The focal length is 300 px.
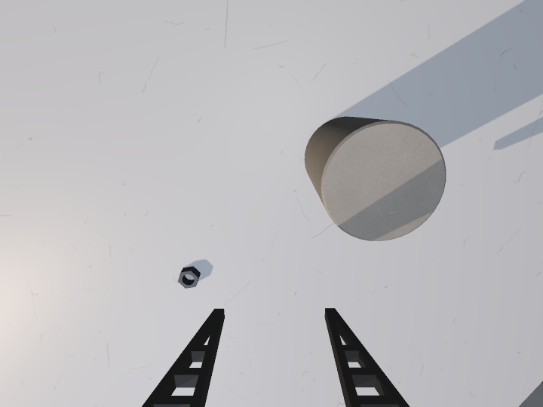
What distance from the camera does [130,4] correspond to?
162mm

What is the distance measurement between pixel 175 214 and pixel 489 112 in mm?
204

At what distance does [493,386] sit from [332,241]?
0.613 ft

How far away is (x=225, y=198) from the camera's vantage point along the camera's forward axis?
0.639 feet

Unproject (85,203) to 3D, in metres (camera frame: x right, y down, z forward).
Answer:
(-0.123, 0.000, 0.197)

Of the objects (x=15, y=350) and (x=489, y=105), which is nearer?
(x=489, y=105)

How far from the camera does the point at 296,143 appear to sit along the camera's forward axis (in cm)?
18.4

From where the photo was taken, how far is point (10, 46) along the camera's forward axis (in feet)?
0.554

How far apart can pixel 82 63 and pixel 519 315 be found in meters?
0.337

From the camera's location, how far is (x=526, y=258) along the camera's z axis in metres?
0.206

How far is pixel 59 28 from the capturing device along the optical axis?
6.53 inches

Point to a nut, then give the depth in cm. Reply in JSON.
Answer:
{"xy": [186, 281], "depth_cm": 21.0}

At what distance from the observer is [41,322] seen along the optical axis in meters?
0.226

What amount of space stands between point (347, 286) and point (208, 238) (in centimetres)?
10.4

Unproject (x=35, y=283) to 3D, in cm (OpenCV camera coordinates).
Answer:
(-17.1, 5.7, 21.5)

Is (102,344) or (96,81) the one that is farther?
(102,344)

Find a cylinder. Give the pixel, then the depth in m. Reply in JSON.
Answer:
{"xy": [375, 175], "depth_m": 0.116}

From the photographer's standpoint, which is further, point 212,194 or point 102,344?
point 102,344

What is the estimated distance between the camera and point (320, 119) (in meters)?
0.179
